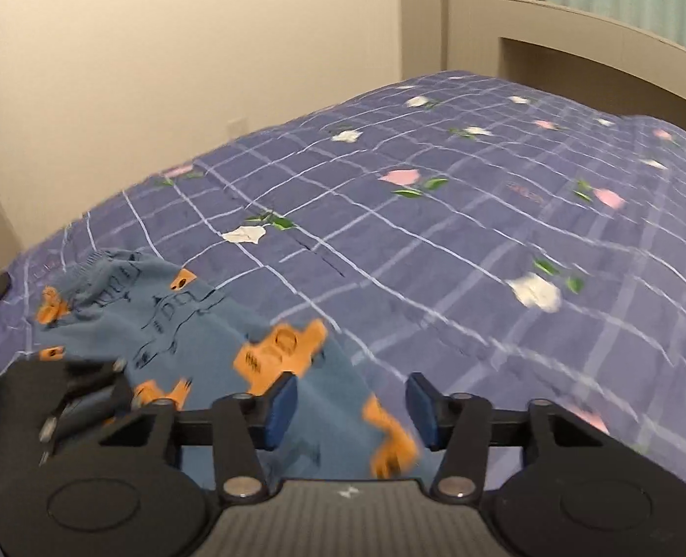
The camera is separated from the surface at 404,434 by 7.7 inches.
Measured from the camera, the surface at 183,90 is 42.3 inches away.
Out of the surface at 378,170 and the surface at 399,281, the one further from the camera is the surface at 378,170.
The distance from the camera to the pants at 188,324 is 10.5 inches.
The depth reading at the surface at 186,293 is 11.2 inches.
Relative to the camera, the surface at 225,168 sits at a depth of 19.7 inches.
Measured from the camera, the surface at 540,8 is 38.7 inches away.
